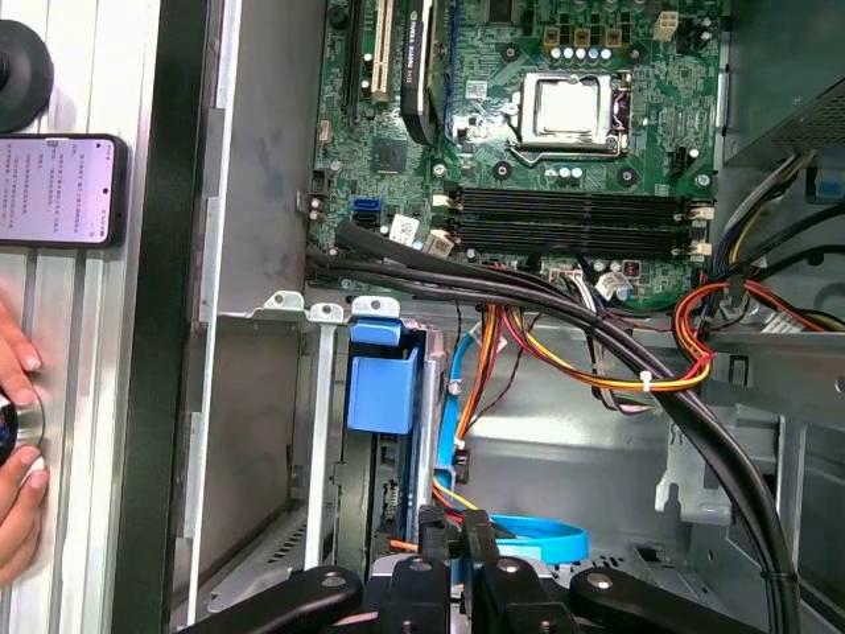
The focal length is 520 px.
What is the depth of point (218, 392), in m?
0.236
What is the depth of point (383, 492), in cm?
19.0
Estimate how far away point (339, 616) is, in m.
0.097
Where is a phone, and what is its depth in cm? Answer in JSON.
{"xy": [62, 190], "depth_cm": 36.3}
